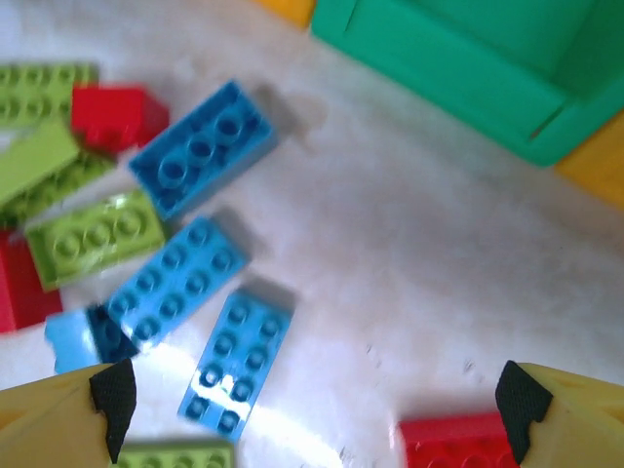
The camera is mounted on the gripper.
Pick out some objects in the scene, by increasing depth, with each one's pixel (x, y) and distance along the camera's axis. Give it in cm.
- green plastic bin: [537, 77]; 14.9 cm
- red toy brick: [110, 119]; 16.6 cm
- blue toy brick: [84, 337]; 16.6 cm
- lime green toy brick: [41, 169]; 16.6 cm
- red toy brick: [23, 302]; 17.4 cm
- blue toy brick: [226, 134]; 17.6 cm
- blue toy brick: [200, 258]; 17.7 cm
- blue toy brick: [238, 357]; 17.8 cm
- red toy brick: [474, 441]; 17.9 cm
- lime green toy brick: [113, 230]; 18.6 cm
- lime green toy brick: [30, 94]; 18.7 cm

